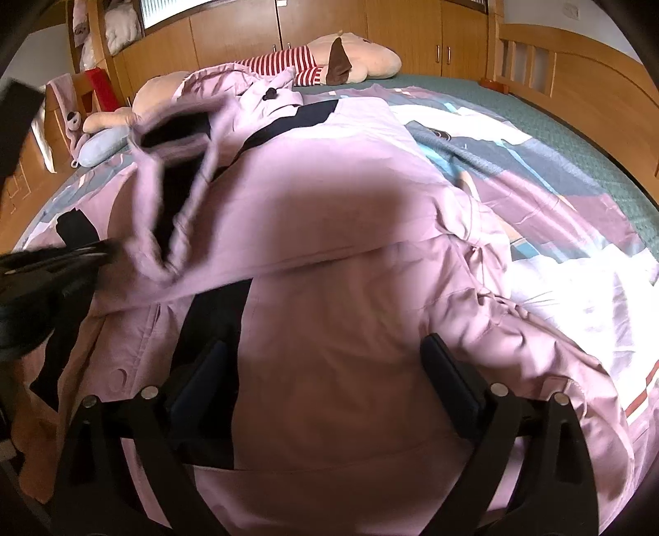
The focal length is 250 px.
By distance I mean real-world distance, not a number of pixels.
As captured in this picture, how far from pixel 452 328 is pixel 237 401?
0.325ft

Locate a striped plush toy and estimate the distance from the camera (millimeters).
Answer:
(354,62), 629 millimeters

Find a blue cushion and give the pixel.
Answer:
(103,142)

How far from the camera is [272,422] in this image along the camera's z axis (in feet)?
0.284

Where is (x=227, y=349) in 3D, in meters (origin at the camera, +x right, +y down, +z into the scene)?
(-0.045, 0.037, 0.105)

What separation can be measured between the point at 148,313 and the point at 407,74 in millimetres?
1261

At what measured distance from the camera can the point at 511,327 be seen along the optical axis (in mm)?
89

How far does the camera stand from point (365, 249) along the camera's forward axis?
13.1 cm

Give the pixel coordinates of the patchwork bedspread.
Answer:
[556, 186]

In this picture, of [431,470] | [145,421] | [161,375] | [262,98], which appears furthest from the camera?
[262,98]

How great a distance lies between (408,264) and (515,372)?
0.255 ft

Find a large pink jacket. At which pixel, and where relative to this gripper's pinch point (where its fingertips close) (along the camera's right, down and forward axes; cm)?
[330,289], offset (0.1, -2.6, -0.4)

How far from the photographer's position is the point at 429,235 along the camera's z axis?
13.0cm

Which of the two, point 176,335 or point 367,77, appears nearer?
point 176,335

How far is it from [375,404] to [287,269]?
83mm

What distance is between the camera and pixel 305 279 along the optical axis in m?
0.132

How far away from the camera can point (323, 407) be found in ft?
0.296

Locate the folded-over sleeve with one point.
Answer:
(177,165)

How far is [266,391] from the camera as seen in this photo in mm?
95

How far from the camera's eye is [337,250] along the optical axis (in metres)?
0.132

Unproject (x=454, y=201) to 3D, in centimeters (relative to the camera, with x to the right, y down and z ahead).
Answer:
(7.2, -3.8, 12.7)

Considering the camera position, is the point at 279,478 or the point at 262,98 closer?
the point at 279,478
